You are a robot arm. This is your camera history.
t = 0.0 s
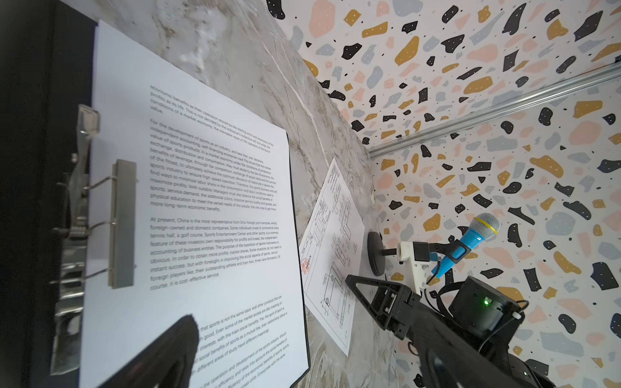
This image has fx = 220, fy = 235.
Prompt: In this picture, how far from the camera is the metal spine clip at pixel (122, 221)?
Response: 12.2 cm

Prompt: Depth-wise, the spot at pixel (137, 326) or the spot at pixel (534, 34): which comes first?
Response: The spot at pixel (137, 326)

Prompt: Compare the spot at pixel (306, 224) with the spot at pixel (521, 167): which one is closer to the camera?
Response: The spot at pixel (306, 224)

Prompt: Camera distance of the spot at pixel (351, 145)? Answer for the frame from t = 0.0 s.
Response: 60.2 cm

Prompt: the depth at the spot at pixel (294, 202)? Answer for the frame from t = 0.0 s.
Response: 31.1 cm

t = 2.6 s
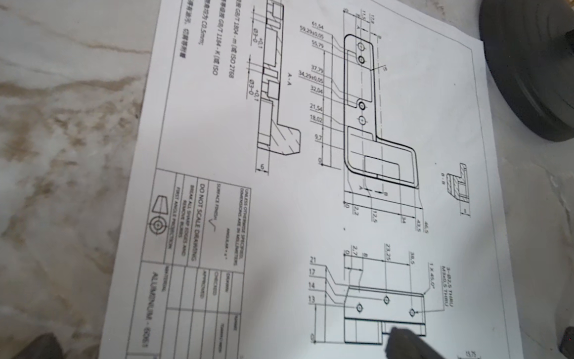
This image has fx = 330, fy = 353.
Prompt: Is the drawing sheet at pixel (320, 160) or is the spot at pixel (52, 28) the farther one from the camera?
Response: The drawing sheet at pixel (320, 160)

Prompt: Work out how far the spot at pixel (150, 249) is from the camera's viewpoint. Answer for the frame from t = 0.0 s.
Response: 14.9 cm

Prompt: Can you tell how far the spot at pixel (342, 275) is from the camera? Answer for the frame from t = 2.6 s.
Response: 15.0 cm

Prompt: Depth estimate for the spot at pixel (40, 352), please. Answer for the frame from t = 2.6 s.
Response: 7.6 cm

